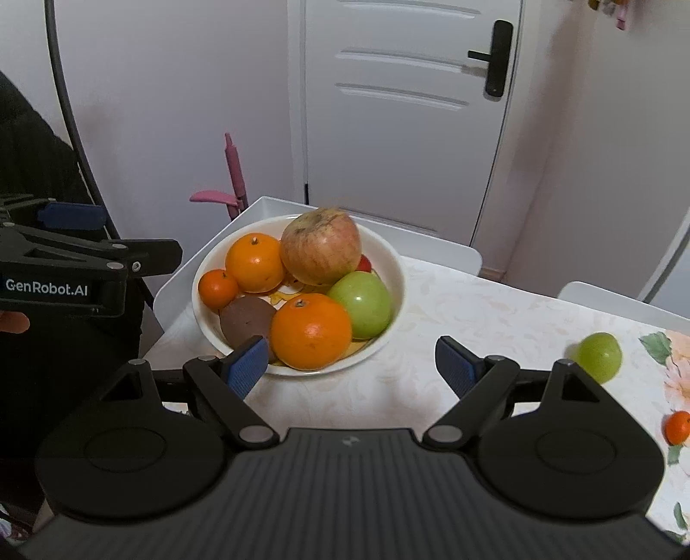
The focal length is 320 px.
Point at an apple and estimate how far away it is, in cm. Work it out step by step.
Position in the image: (360, 292)
Endpoints: (346, 274), (381, 331)
Size in pixels = sqrt((381 - 346)^2 + (331 - 274)^2) = 67 px
Actual size: about 5.3 cm
Distance from the camera = focal length * actual size / size in pixels = 320 * 5.3 / 67 = 25.3 cm
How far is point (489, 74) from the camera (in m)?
0.842
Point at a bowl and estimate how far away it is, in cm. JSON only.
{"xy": [384, 257], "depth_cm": 32.4}
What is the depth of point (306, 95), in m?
1.131
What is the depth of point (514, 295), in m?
0.322
